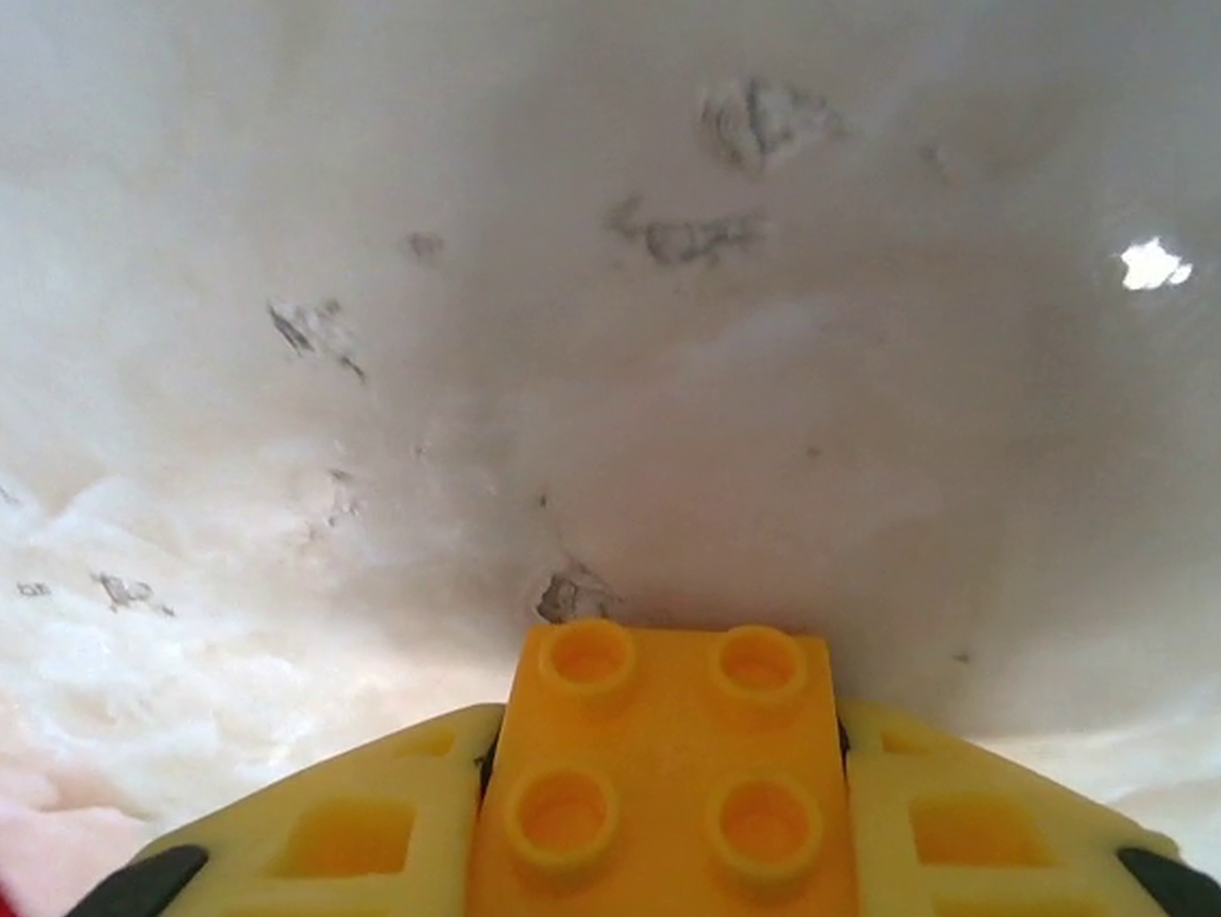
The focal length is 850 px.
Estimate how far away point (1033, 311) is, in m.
0.067
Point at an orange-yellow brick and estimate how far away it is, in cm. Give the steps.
Location: (667, 795)
Edge pixels: (493, 780), (842, 780)
Size in pixels = 842 - 493 = 349 px
Real size ≈ 3.0 cm
Depth = focal length × real size / size in pixels = 850 × 3.0 / 349 = 7.3 cm
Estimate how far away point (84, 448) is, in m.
0.097
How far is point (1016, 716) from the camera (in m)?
0.092
